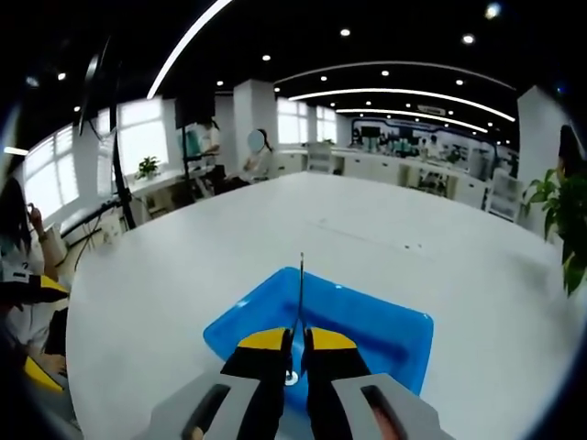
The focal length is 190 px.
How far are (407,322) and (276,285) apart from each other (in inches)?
5.49

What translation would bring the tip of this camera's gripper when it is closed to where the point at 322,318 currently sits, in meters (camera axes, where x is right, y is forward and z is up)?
(0.026, 0.077, -0.031)

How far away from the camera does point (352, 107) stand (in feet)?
16.211

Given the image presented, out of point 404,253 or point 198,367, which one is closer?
point 198,367

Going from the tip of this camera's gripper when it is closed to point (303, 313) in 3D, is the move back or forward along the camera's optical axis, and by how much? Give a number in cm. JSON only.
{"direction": "forward", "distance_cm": 8.6}

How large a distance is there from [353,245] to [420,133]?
540.6 centimetres

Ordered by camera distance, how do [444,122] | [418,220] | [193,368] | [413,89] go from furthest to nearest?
[444,122] → [413,89] → [418,220] → [193,368]

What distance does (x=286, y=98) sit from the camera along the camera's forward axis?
14.972ft

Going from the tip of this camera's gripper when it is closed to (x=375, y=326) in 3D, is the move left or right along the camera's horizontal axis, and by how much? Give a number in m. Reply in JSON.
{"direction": "right", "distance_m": 0.076}

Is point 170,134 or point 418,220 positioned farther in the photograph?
point 170,134

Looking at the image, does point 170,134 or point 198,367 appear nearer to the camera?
point 198,367

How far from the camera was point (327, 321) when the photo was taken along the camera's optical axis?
0.650 feet

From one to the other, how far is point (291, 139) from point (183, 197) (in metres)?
4.069

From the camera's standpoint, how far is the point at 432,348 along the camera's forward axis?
14.7 cm

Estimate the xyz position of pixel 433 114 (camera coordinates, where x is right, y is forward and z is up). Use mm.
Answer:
(3672, 3424, 3246)

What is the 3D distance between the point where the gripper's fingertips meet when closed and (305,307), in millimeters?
92

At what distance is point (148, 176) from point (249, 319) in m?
3.058

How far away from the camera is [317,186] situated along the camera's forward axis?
0.752 metres

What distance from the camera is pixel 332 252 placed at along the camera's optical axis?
0.333m

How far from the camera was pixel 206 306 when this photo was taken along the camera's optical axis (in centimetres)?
22.5

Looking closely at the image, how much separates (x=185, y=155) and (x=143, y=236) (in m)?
1.346

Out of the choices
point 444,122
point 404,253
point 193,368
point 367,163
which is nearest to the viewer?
point 193,368

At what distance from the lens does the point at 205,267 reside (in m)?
0.303

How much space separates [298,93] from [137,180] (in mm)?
4496

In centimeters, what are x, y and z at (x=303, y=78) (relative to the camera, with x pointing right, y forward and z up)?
(17.3, 339.6, 363.5)

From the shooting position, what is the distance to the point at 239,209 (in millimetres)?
548

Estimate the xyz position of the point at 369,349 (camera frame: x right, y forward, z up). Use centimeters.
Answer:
(7.5, 16.3, -11.6)
